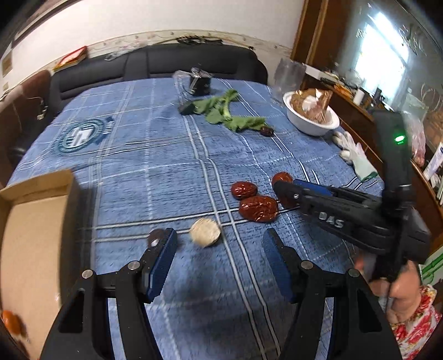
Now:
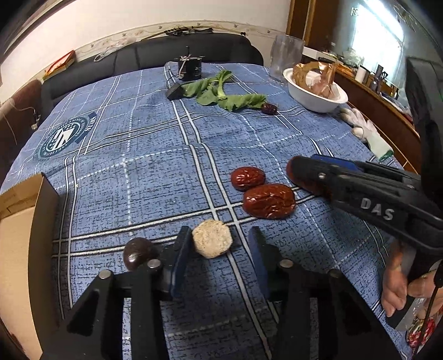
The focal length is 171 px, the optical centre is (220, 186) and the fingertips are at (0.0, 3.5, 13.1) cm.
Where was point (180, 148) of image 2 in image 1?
[192, 162]
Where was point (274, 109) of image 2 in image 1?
[271, 132]
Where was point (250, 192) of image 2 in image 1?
[244, 200]
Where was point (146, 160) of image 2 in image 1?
[165, 169]
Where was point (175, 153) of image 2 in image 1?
[188, 165]
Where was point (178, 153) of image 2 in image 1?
[191, 166]
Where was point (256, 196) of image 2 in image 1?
[249, 204]
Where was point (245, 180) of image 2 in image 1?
[241, 192]
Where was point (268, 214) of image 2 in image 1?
[257, 218]
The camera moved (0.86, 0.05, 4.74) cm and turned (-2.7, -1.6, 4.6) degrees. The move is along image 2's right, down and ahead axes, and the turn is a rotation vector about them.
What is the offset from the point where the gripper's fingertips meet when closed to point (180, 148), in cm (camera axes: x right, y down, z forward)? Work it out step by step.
Same point in image 1: (192, 162)
Lens distortion: small
Without the rotation = (192, 162) rotated by (2.7, 1.6, -4.6) degrees = (195, 156)
Disparity in x = 195 − 180 = 15 px
Pixels from centre = 195 − 220 = -25 px
Depth = (focal length × move right − pixels from centre × move ahead) ÷ disparity = (171 × 0.86 − (-25) × 4.74) ÷ 15 = (147.06 − (-118.5)) ÷ 15 = 265.56 ÷ 15 = 17.7 cm
Right of the camera ≈ -4.3 cm
Down from the camera ≈ -4.1 cm
Offset = (right, down, depth) − fingertips = (-4.3, -4.1, 17.7) − (0.0, 3.5, 13.1) = (-4.3, -7.6, 4.6) cm
Would closing now pinch that exact spot? no
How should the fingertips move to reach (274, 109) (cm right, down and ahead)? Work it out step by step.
Same point in image 1: (271, 132)
Lens distortion: too large to triangulate
Depth ≈ 24.7 cm
Right of the camera ≈ 8.7 cm
Down from the camera ≈ -12.4 cm
Offset = (right, down, depth) − fingertips = (8.7, -12.4, 24.7) − (0.0, 3.5, 13.1) = (8.7, -15.9, 11.6) cm
Would closing now pinch that exact spot? no
